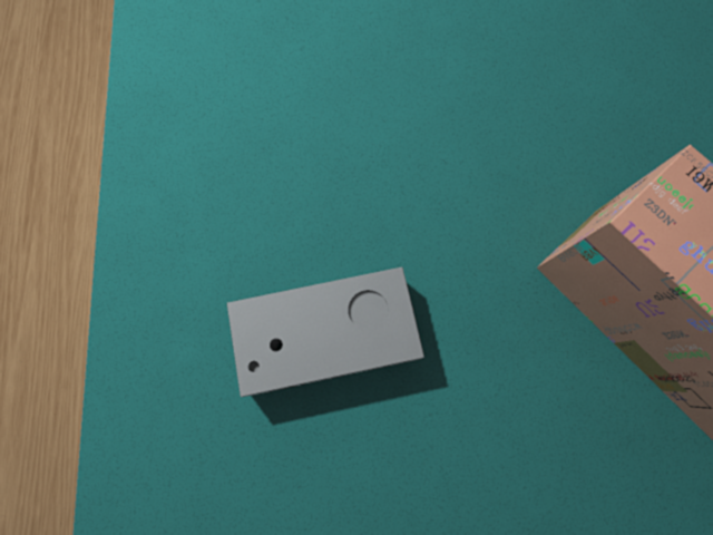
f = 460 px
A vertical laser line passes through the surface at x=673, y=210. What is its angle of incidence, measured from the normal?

~0 degrees

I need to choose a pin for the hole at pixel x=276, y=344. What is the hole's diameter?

~1 centimeter

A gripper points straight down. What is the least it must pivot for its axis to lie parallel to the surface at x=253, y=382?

~90 degrees

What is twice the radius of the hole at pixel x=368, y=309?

~3 centimeters

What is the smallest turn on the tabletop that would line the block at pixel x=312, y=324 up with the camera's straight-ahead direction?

~78 degrees

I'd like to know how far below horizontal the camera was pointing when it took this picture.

~76 degrees

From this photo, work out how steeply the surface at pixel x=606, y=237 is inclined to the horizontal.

~90 degrees

